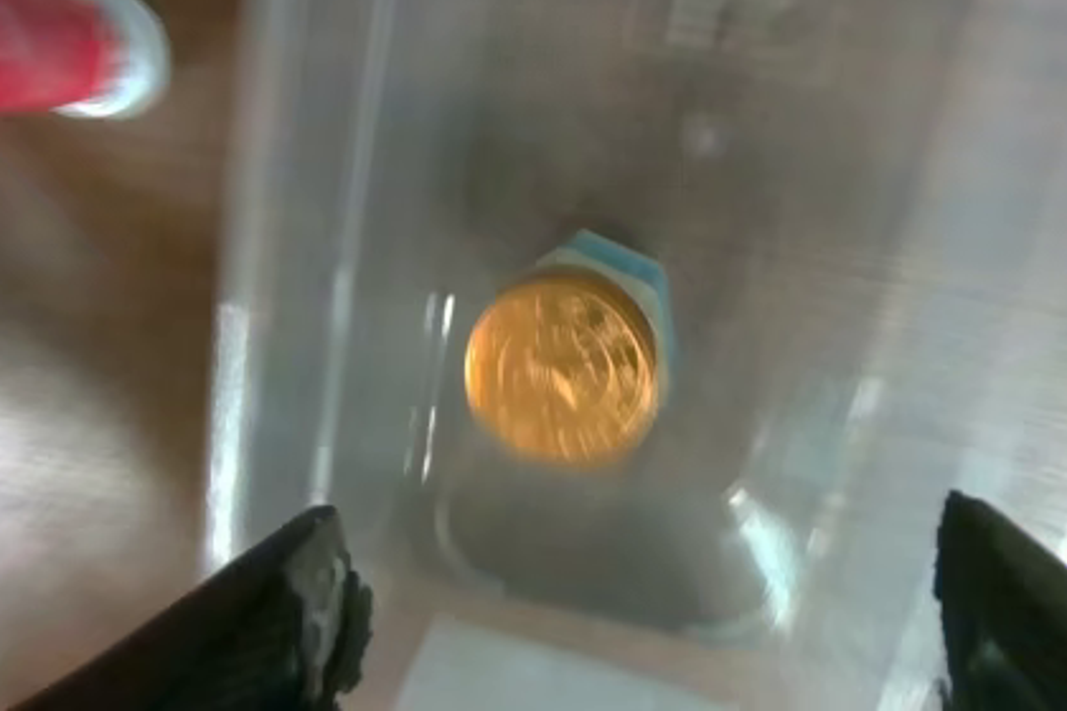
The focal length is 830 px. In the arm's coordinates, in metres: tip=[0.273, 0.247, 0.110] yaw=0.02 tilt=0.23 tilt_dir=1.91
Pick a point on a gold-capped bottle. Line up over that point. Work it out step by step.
Gold-capped bottle: at (560, 369)
Going straight down, the gripper lands at: (638, 348)
Offset right in the picture ~ -0.015 m
Offset up in the picture ~ -0.004 m
Picture right, in the arm's axes = (cos(yaw), sin(yaw)) = (cos(0.02), sin(0.02)) = (1.000, 0.020)
Picture up, in the arm's axes = (-sin(yaw), cos(yaw)) = (-0.020, 1.000)
Move = offset right * picture right + offset up * picture up = -0.015 * (1.000, 0.020) + (-0.004) * (-0.020, 1.000) = (-0.015, -0.004) m
Target = tip + move = (0.273, 0.247) + (-0.015, -0.004) = (0.258, 0.243) m
Distance to move = sqrt((-0.015)**2 + (-0.004)**2) = 0.016 m
Already lined up (within 0.02 m)? 0.016 < 0.02, so yes
